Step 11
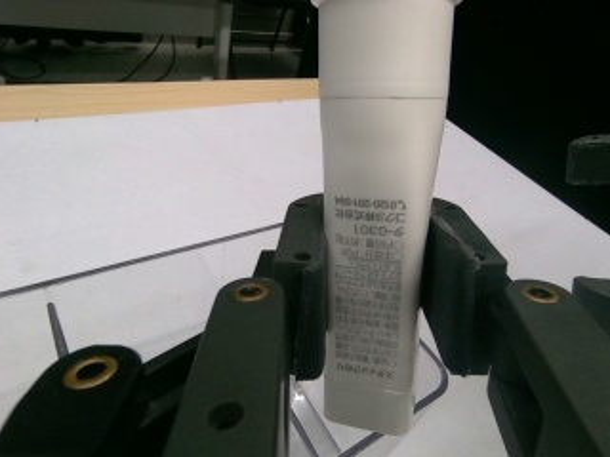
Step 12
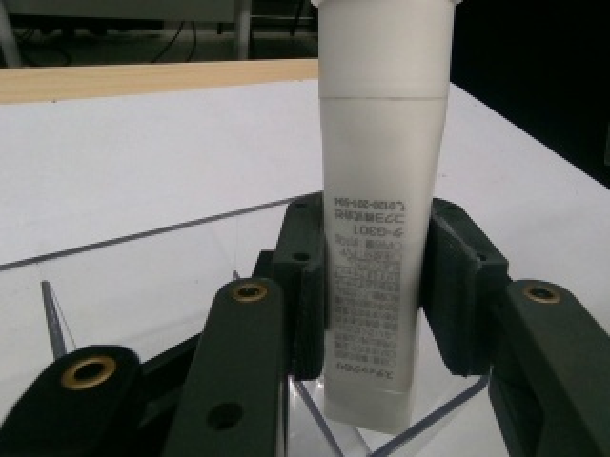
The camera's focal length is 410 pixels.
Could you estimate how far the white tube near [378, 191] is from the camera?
8.4cm
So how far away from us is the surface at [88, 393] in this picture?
5.5cm
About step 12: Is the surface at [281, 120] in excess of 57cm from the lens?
No
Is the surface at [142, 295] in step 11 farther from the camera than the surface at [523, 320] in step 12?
Yes
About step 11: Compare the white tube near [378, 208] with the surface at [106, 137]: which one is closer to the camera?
The white tube near [378, 208]
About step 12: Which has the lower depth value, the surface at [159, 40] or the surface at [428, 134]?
The surface at [428, 134]
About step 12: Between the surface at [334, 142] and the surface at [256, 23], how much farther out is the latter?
202.3cm
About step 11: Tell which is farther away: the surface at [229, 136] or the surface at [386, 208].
The surface at [229, 136]
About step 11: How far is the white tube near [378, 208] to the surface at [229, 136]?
27.8cm
